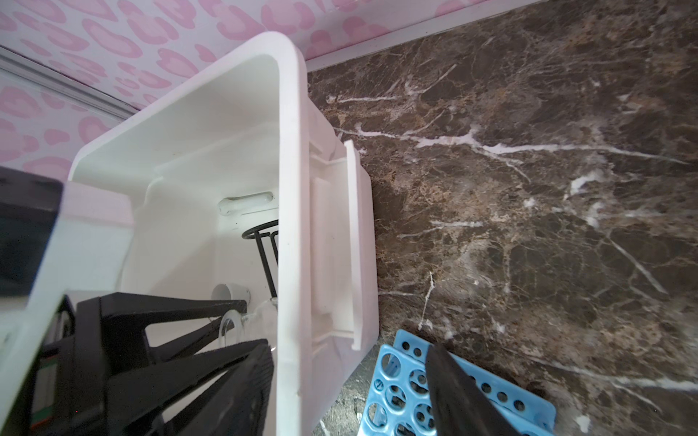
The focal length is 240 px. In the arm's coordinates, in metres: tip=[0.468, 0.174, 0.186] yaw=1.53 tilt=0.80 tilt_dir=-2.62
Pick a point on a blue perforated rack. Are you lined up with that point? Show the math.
Blue perforated rack: at (398, 414)
Spot straight below the gripper: (426, 302)
Error right in the image ≈ -0.015 m
Error up in the image ≈ -0.072 m
Image right, in the arm's axes = (cos(yaw), sin(yaw)) = (cos(1.53), sin(1.53)) = (0.041, 0.999)
Image up, in the arm's axes = (-sin(yaw), cos(yaw)) = (-0.999, 0.041)
Move = error right * image right + error up * image up = -0.015 * (0.041, 0.999) + (-0.072) * (-0.999, 0.041) = (0.071, -0.018) m
Goal = tip + move = (0.468, 0.174) + (0.071, -0.018) = (0.539, 0.156) m
Distance to move = sqrt(0.071^2 + (-0.018)^2) = 0.073 m
Lined up (within 0.02 m)? 0.073 >= 0.02, so no
